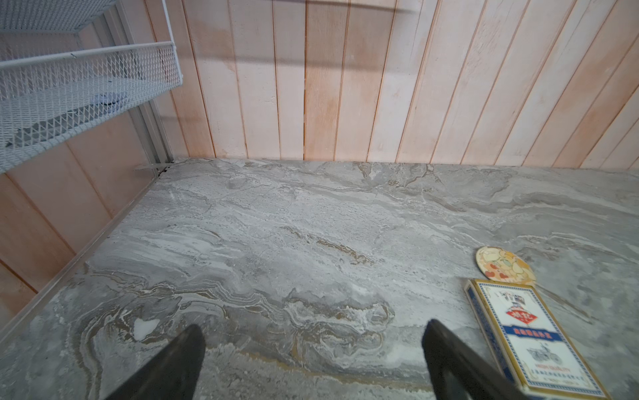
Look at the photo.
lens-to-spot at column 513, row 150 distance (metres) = 0.485
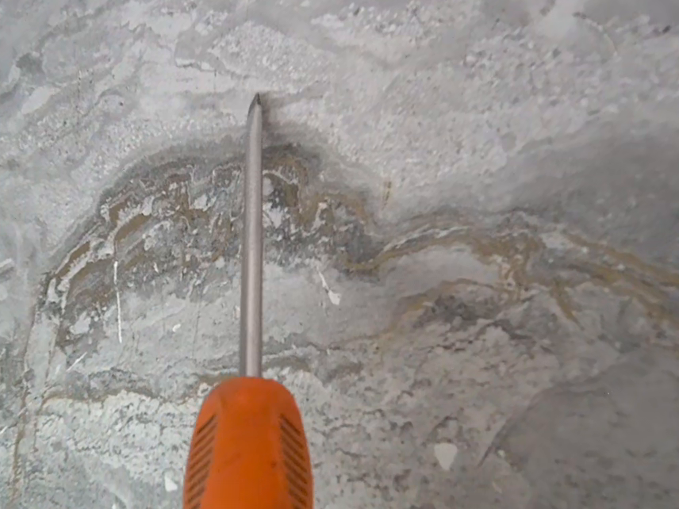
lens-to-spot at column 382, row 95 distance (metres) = 0.163
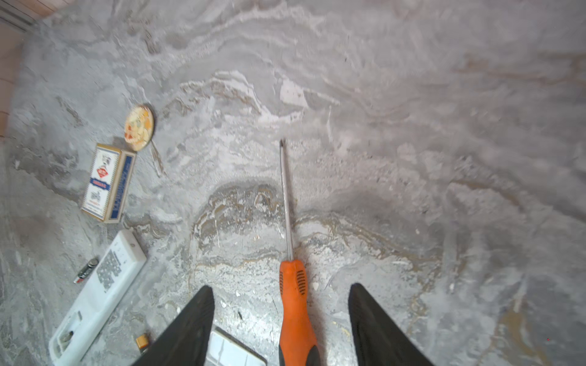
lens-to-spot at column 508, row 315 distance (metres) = 0.125
